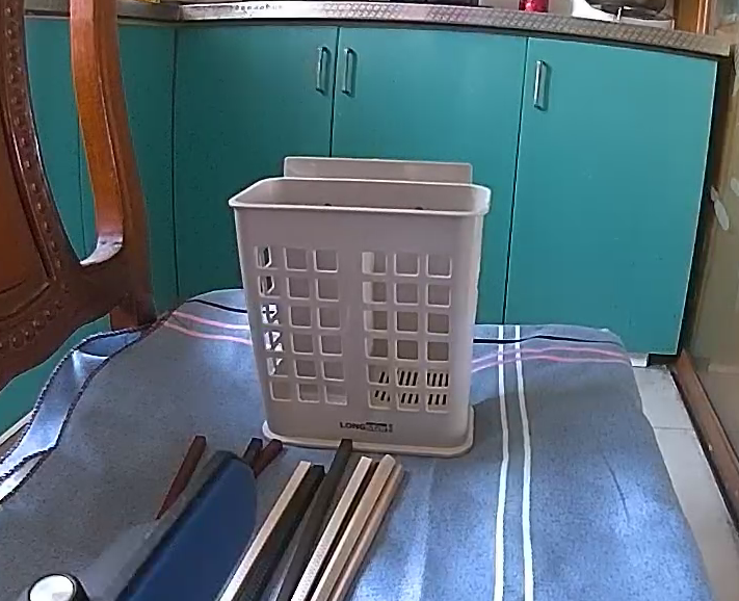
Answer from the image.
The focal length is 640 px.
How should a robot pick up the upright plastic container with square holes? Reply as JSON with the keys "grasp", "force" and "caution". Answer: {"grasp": "pinch one wall at the open top rim", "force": "gentle to moderate", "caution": "lift straight up and avoid tipping it over"}
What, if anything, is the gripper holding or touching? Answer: Possibly the thin sticks, but the grip isn't clear
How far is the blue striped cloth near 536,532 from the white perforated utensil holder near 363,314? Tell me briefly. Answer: About 0.15 m.
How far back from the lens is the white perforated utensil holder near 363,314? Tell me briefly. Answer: Looks like 0.36 m.
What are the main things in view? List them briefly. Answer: Perforated plastic holder, thin sticks, striped blue cloth, wooden chair, green cabinets
